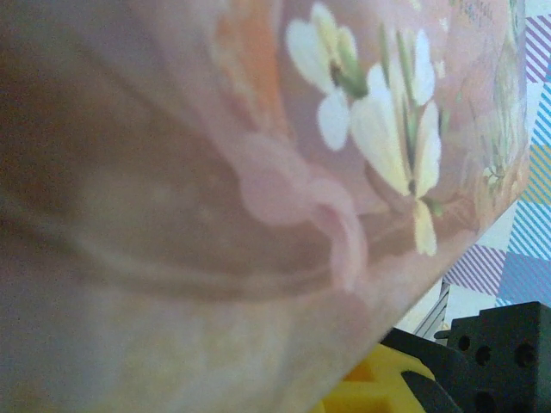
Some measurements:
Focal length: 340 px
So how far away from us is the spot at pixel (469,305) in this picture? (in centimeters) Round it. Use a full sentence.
The spot at pixel (469,305) has a depth from the camera of 62cm.

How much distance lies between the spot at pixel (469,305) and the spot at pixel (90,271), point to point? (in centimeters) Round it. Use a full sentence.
Going straight from the spot at pixel (469,305) to the spot at pixel (90,271) covers 73cm.

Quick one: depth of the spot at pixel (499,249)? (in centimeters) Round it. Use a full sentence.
In this image, the depth of the spot at pixel (499,249) is roughly 57cm.

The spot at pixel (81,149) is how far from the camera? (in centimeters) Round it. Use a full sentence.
Seen from the camera, the spot at pixel (81,149) lies at a depth of 3cm.

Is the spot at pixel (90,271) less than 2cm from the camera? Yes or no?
No.

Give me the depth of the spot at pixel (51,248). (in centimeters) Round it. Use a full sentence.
The spot at pixel (51,248) lies at roughly 3cm from the camera.

